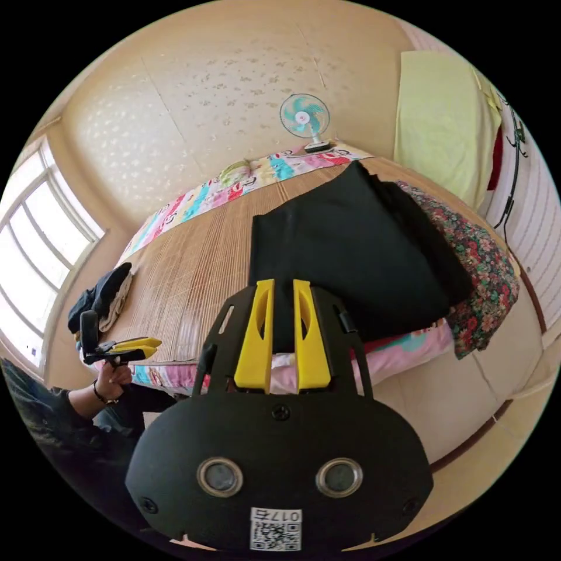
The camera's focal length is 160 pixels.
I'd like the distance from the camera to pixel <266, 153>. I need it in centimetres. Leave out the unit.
113.6

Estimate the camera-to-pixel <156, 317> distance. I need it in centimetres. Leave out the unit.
42.9

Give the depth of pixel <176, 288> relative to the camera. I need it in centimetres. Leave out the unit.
46.9

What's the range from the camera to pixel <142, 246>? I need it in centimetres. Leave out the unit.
89.9

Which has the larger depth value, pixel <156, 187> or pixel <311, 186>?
pixel <156, 187>

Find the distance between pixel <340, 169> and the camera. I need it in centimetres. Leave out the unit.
63.9

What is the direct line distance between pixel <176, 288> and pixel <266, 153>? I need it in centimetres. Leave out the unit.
134.9

